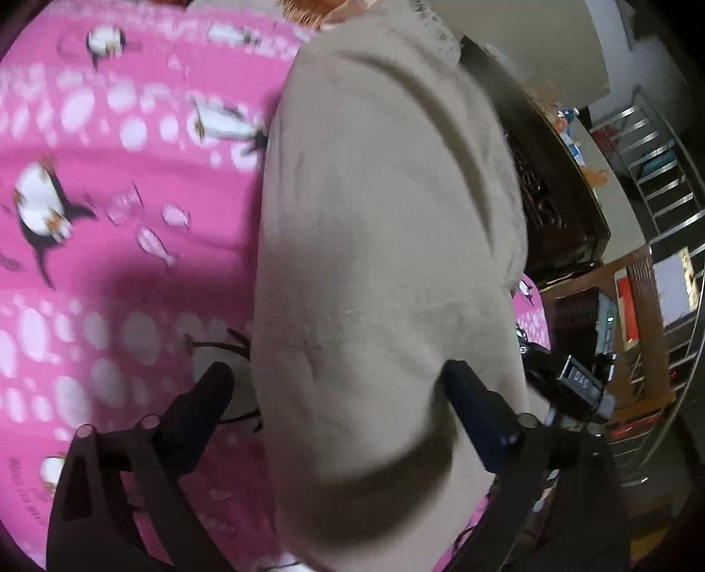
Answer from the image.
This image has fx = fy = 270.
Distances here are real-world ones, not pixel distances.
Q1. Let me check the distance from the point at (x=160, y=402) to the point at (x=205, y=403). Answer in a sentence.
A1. The Euclidean distance from the point at (x=160, y=402) to the point at (x=205, y=403) measures 38 mm.

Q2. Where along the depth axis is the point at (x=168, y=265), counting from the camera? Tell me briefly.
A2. The point at (x=168, y=265) is at a depth of 105 mm.

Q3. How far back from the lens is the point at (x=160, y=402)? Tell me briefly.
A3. The camera depth at the point at (x=160, y=402) is 90 mm.

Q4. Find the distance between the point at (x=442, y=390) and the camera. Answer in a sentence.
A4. The distance from the camera to the point at (x=442, y=390) is 101 mm.

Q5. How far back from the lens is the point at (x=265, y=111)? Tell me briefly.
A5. The point at (x=265, y=111) is at a depth of 134 mm.

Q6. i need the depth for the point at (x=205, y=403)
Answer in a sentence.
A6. The image puts the point at (x=205, y=403) at a depth of 75 mm.

